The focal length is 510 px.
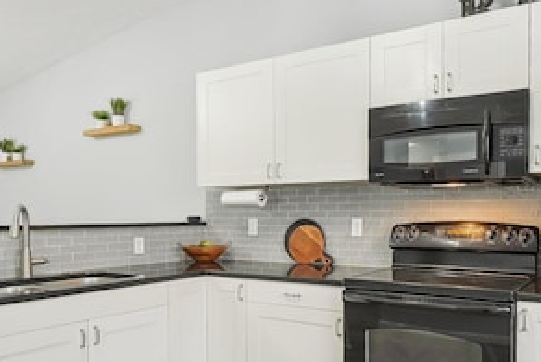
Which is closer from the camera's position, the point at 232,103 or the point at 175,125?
the point at 232,103

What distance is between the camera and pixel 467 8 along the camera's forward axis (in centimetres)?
264

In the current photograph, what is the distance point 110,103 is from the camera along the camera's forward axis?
14.9 ft

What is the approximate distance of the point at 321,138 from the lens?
2.89 metres

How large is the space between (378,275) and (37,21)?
3.36 metres

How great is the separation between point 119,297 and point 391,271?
4.56ft

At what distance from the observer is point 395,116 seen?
2.57 metres

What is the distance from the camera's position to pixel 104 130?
439cm

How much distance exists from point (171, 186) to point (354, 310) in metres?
2.13

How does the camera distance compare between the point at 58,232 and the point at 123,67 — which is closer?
the point at 58,232

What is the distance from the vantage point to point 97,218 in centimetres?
456

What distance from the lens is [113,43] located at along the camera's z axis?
4566 mm

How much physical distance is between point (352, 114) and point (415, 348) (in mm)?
1257

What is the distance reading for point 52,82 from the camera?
16.6 feet

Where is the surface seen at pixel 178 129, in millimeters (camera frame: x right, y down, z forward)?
(-677, -378, 4040)

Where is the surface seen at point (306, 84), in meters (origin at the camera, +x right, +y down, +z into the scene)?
(0.22, -0.53, 2.96)

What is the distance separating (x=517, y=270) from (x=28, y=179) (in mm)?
4506

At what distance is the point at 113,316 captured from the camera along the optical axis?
2.52 m

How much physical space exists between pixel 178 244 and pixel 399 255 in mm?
1553

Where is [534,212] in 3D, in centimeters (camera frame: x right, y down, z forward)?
(135, 16, 251)

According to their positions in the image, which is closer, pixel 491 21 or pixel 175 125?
pixel 491 21

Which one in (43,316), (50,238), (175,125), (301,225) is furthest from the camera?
(175,125)

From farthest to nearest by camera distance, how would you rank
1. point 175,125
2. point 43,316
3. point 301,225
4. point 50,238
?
point 175,125 > point 301,225 > point 50,238 > point 43,316
